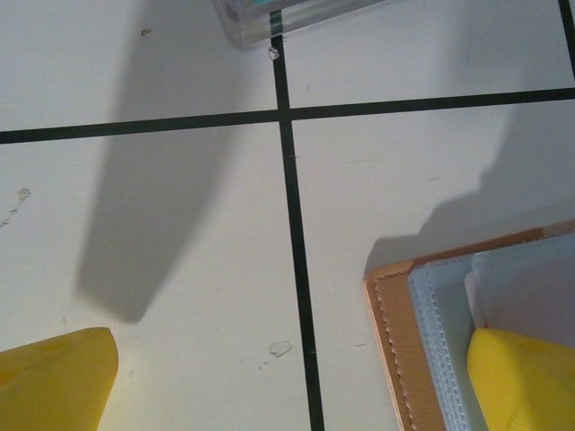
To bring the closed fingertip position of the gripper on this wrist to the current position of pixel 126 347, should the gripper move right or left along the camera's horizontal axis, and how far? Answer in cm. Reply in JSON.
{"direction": "left", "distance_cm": 4.7}

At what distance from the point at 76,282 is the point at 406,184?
102mm

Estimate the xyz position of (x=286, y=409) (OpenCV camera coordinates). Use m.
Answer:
(0.000, 0.055, 0.100)

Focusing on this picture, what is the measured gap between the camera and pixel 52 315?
100 millimetres

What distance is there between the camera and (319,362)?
0.335 ft

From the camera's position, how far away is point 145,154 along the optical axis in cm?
10.8

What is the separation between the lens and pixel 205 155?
10.8cm

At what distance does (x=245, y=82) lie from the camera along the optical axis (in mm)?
112

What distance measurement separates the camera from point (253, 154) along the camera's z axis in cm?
10.9

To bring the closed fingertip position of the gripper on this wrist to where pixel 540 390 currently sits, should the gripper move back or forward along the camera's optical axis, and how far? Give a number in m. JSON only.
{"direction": "back", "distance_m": 0.025}

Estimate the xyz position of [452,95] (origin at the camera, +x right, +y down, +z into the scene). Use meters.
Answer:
(0.054, -0.040, 0.115)

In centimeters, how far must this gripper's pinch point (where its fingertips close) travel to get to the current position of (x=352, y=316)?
2.2

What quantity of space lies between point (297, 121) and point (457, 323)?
0.074 m

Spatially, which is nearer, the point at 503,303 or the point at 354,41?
the point at 503,303

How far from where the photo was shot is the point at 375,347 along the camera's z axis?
10.3cm

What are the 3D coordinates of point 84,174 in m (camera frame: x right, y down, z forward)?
(-0.061, -0.013, 0.106)

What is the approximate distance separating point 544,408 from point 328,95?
0.095 m

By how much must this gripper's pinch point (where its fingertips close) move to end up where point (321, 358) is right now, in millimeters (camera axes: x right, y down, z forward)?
(9, 7, 9)

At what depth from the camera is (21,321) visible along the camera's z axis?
0.328ft

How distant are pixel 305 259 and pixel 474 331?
0.050 meters

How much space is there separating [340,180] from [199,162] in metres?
0.043

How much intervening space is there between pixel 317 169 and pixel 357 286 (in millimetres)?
37

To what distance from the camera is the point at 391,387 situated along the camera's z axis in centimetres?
10.2
